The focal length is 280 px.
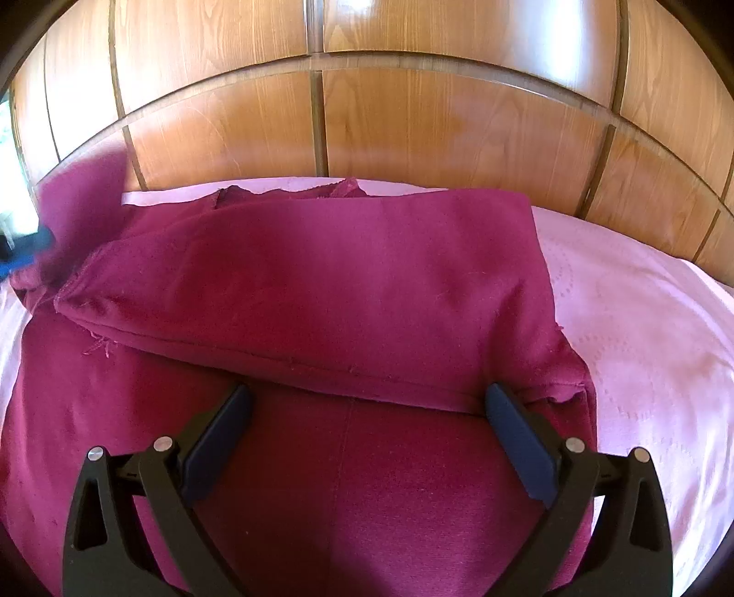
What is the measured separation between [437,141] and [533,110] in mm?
135

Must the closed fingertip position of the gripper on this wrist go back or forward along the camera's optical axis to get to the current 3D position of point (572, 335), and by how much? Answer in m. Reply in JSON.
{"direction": "forward", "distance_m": 0.024}

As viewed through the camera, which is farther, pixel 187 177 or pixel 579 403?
pixel 187 177

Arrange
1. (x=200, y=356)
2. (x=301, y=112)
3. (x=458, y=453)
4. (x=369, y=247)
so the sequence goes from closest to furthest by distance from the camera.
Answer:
(x=458, y=453) < (x=200, y=356) < (x=369, y=247) < (x=301, y=112)

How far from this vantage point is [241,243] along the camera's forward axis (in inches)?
6.13

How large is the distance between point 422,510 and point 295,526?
4.8 centimetres

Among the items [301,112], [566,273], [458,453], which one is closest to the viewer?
[458,453]

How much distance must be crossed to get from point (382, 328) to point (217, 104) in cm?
40.6

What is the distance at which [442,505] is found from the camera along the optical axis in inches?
3.31

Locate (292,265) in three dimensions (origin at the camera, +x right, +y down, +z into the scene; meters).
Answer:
(-0.039, -0.021, 0.147)

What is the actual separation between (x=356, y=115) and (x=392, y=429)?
0.342 m

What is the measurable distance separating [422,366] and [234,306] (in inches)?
3.80

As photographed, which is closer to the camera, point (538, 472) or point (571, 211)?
point (538, 472)

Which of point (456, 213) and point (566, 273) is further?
point (566, 273)

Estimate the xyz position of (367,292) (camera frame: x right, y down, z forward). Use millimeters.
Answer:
(0, -6, 137)

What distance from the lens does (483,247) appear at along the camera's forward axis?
0.145 metres

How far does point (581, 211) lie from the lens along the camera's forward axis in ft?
1.047

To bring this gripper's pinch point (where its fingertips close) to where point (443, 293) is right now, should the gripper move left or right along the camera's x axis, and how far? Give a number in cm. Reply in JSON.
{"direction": "right", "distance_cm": 3.6}

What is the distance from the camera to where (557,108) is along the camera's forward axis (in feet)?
0.747

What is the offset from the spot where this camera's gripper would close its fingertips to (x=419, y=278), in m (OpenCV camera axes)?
(0.025, -0.050, 0.010)

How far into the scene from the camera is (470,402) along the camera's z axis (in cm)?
11.2

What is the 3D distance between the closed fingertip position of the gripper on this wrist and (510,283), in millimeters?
85

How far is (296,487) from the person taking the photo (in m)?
0.091

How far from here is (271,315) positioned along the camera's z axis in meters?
0.132

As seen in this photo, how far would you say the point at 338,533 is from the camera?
0.080m

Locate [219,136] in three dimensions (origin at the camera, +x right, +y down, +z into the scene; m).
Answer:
(-0.221, -0.252, 0.331)

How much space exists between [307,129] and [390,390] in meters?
0.346
